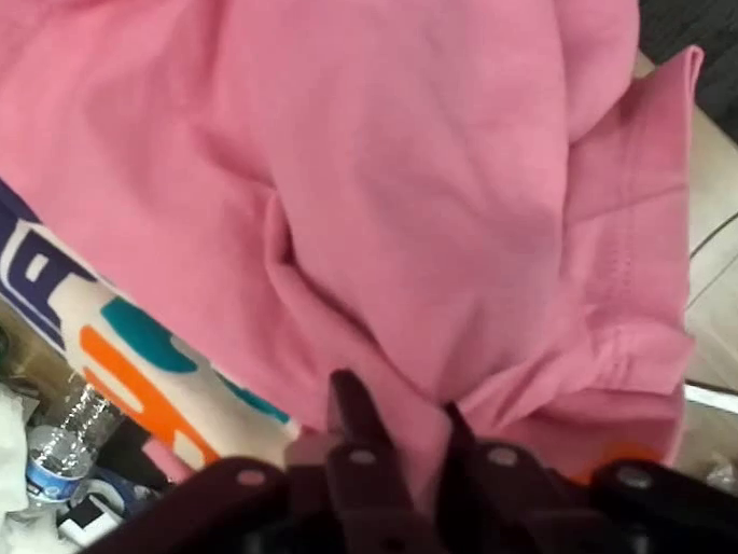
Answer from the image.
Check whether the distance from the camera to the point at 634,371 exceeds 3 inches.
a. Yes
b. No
a
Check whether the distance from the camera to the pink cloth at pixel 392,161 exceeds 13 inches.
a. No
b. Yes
a
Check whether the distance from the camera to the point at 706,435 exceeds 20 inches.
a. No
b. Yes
b
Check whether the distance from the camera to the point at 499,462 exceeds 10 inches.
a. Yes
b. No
b
